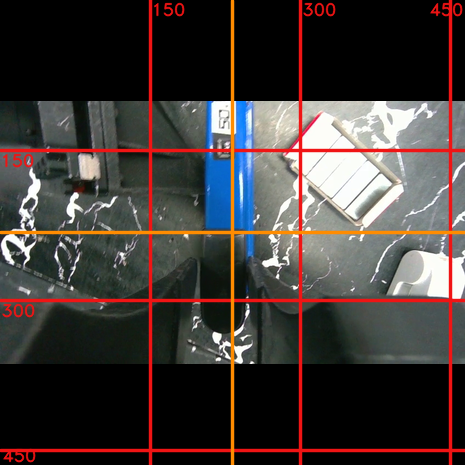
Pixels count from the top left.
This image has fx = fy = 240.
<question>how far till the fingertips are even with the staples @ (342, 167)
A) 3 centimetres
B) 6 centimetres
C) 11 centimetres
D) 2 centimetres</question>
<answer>B</answer>
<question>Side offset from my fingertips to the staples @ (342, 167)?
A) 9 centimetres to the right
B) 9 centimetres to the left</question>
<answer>A</answer>
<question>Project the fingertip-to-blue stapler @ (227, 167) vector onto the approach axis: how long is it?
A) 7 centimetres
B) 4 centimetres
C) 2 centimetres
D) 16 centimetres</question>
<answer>B</answer>
